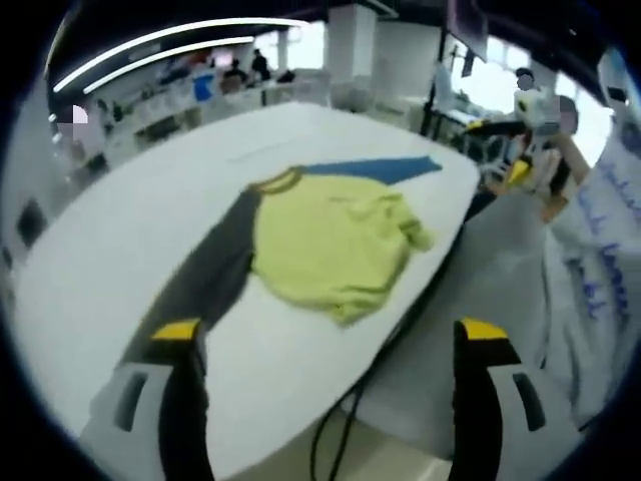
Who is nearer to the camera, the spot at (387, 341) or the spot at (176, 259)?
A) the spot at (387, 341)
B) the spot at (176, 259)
A)
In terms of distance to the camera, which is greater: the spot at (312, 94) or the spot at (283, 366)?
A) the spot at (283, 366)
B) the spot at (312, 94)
B)
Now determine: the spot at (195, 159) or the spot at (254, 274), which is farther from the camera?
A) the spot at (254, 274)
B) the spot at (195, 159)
B)
